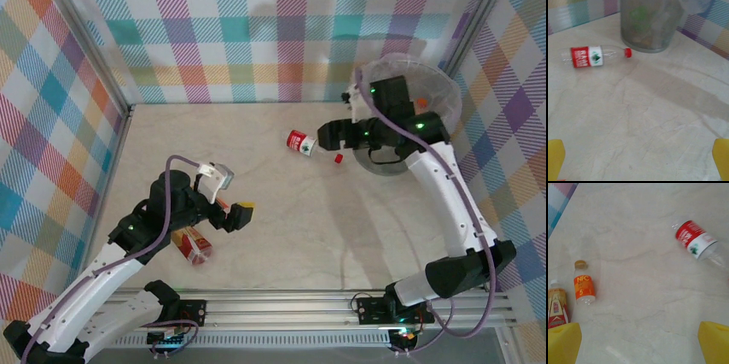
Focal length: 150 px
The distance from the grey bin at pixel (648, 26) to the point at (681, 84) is 0.224m.
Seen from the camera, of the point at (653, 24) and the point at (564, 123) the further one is the point at (653, 24).
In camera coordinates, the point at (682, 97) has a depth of 0.466m.
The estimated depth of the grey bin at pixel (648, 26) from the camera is 0.491m.
